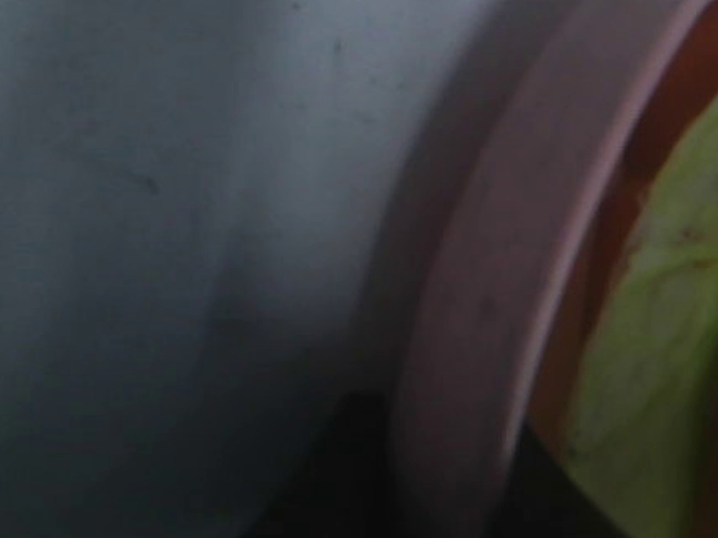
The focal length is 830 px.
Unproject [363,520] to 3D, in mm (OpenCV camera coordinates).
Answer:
(1, 26, 88)

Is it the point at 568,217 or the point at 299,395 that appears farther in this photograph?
the point at 299,395

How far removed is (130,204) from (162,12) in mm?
22

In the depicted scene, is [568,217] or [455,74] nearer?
[568,217]

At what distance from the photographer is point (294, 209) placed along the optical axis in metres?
0.112

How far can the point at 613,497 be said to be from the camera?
0.413 feet

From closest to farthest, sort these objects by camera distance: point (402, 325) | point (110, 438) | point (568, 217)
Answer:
point (568, 217) → point (110, 438) → point (402, 325)

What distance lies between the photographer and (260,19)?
10.3 centimetres

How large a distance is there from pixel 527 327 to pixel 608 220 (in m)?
0.042

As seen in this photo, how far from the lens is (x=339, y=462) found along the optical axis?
0.312 ft

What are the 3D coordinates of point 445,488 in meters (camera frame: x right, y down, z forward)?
(0.009, 0.024, 0.091)

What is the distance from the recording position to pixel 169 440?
107mm

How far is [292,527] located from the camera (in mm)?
83

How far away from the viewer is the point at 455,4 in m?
0.119

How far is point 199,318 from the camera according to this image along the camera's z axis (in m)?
0.107

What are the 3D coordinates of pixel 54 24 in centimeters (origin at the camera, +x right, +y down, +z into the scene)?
(-3.2, -2.6, 8.9)

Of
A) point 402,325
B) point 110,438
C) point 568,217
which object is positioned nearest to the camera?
point 568,217

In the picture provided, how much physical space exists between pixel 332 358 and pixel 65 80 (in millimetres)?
51

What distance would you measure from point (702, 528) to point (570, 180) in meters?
0.075

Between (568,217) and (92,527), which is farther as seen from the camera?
(92,527)

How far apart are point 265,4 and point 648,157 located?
57 millimetres

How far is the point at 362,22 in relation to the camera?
0.111 metres
